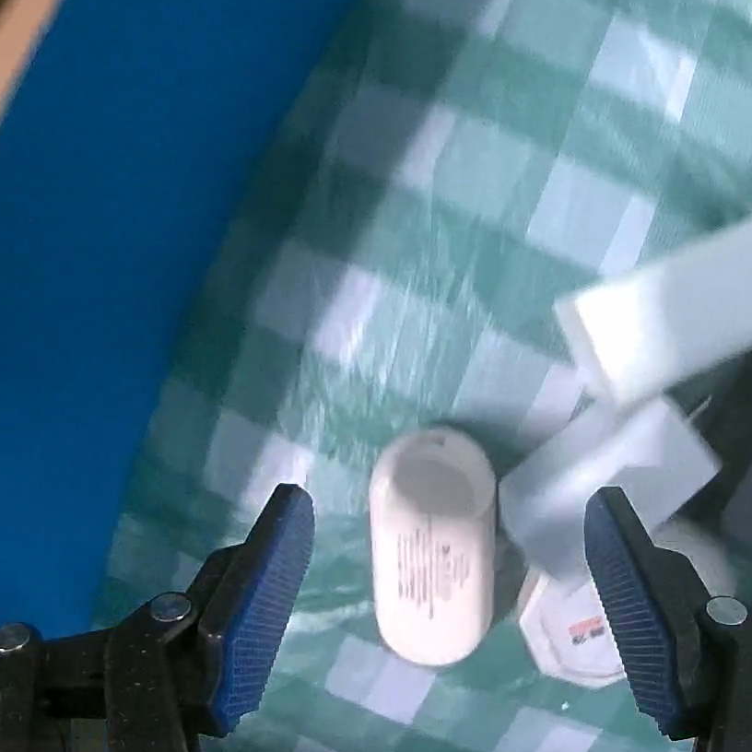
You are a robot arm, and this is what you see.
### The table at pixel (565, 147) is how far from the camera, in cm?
~16.7 cm

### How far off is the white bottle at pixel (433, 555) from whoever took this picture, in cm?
~15.1 cm

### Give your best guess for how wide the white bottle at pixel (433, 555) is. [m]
~0.035 m

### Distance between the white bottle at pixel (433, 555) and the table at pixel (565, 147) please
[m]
~0.128 m

